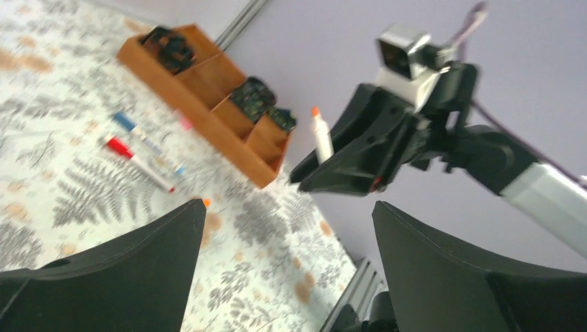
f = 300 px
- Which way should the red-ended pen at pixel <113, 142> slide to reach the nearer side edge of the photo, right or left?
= left
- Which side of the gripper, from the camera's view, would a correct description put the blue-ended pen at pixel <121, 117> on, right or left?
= left
